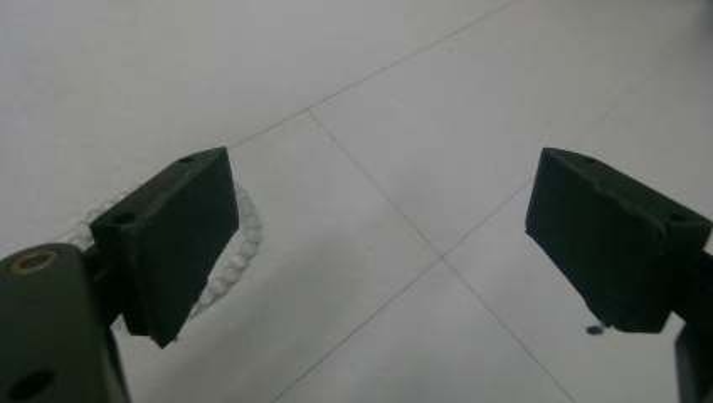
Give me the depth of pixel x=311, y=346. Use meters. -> 0.126 meters
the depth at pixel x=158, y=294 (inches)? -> 2.7 inches
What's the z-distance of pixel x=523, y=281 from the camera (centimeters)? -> 14.8 centimeters
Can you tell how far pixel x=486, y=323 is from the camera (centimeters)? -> 13.8 centimeters
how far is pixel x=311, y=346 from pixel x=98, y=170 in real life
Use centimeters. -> 11.1 centimeters
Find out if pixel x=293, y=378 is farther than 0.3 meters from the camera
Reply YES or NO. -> NO
